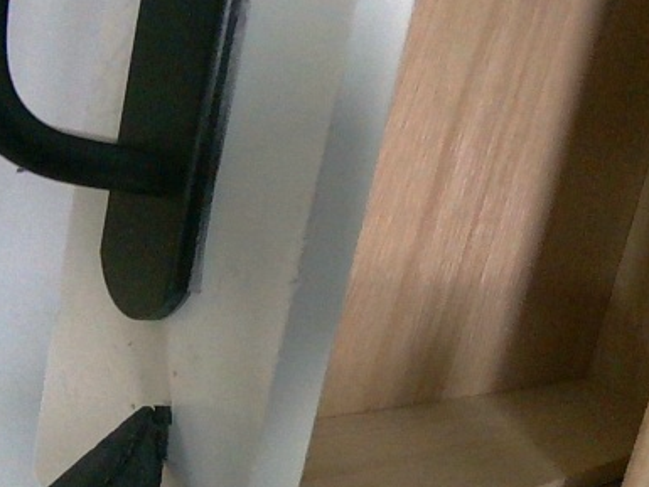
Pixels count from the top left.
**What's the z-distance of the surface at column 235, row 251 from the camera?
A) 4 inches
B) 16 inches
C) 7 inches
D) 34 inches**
A) 4 inches

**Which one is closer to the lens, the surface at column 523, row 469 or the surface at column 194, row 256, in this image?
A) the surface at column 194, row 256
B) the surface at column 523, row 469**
A) the surface at column 194, row 256

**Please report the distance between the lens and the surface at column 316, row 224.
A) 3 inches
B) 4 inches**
A) 3 inches

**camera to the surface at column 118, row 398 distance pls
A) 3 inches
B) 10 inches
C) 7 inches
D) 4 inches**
D) 4 inches

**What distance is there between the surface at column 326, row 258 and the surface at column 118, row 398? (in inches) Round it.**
2 inches

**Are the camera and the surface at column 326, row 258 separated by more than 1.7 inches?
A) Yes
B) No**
A) Yes

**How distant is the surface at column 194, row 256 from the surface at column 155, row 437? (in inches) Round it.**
1 inch

